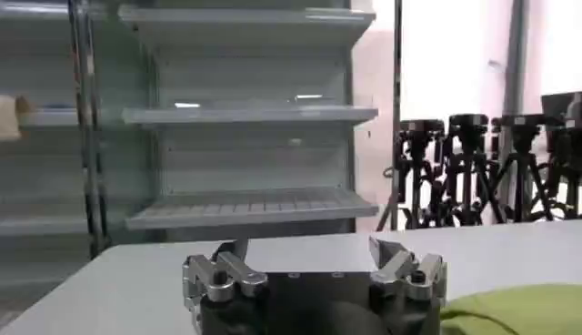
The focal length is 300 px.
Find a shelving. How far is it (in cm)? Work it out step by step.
Position in the image: (213, 208)
Opposite edges: (140, 212), (365, 201)
Size in the image = √((365 − 140)² + (212 − 201)²) = 225 px
Physical size ≈ 87.6 cm
Depth = focal length × physical size / size in the image = 300 × 87.6 / 225 = 116.8 cm
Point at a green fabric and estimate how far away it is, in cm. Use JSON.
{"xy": [538, 309], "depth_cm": 35.5}
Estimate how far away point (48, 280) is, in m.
1.328
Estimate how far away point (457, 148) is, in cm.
139.6
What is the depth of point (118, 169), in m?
1.024
